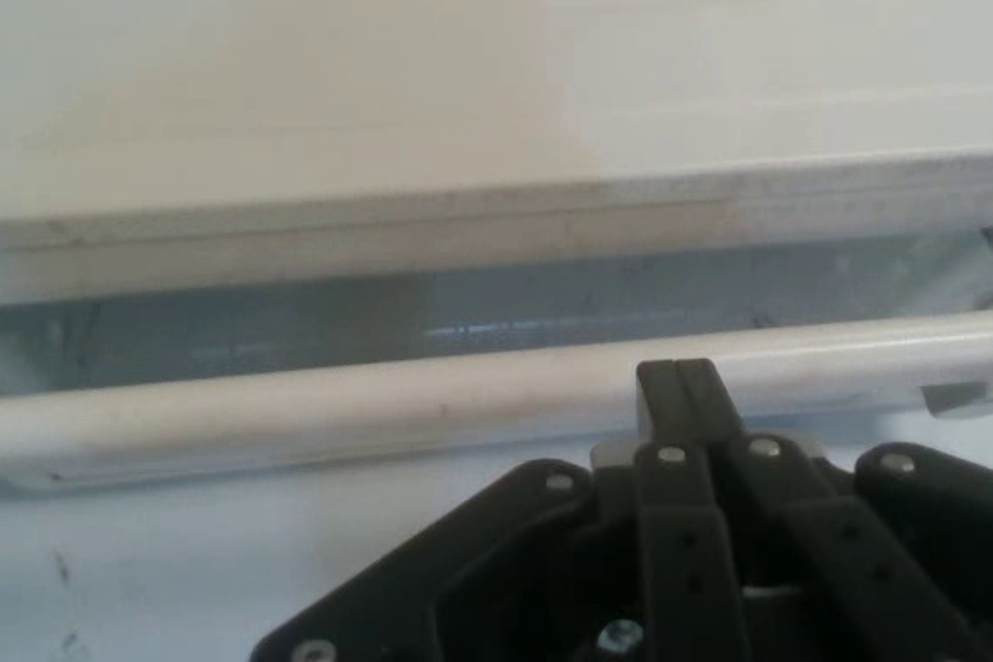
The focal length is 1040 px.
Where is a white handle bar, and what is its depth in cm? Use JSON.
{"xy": [287, 412], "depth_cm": 25.4}
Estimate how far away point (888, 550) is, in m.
0.11
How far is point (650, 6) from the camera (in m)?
0.30
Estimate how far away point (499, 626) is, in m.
0.12
